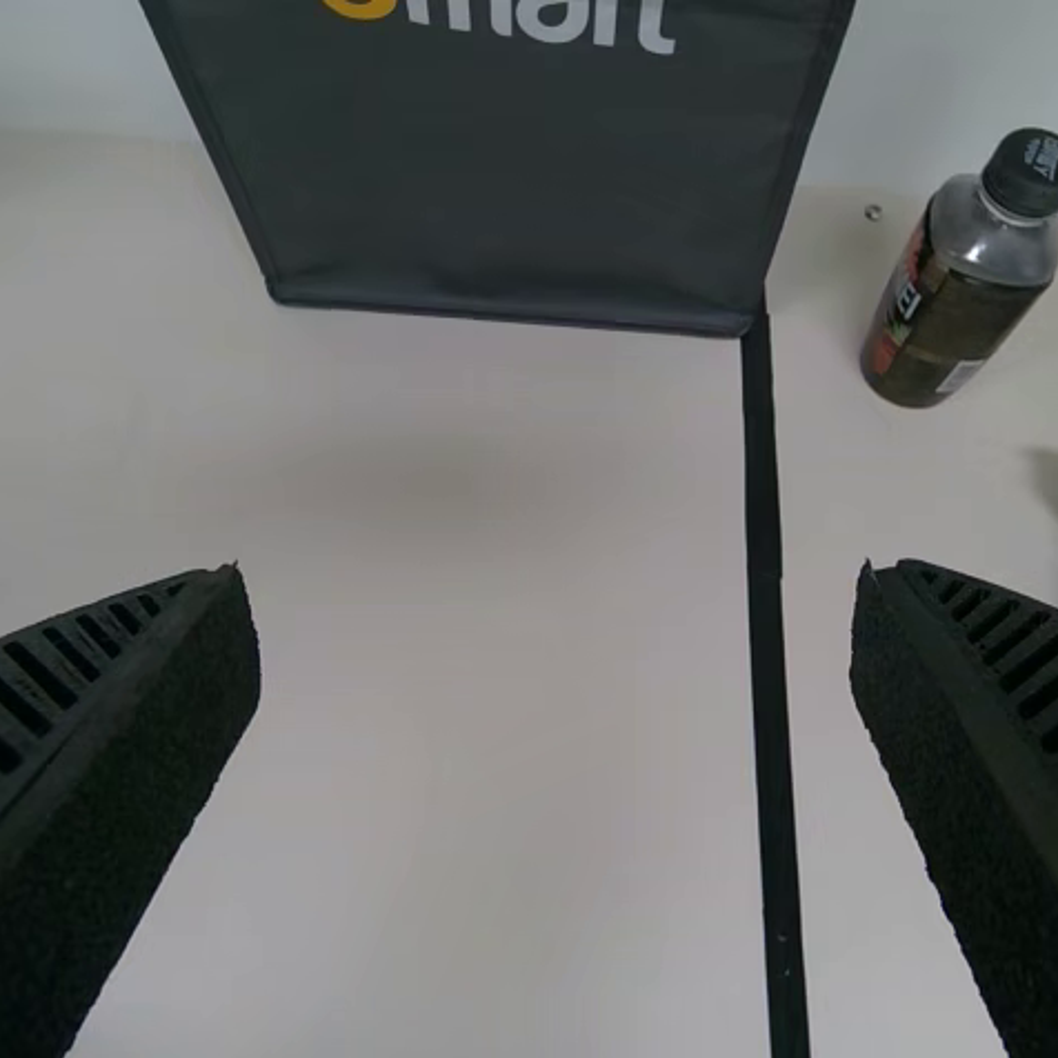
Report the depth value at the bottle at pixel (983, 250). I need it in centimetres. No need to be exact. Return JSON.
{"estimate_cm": 41}

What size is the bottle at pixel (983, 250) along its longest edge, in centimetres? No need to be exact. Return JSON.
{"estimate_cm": 17}

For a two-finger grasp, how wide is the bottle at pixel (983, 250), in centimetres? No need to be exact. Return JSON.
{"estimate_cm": 7}

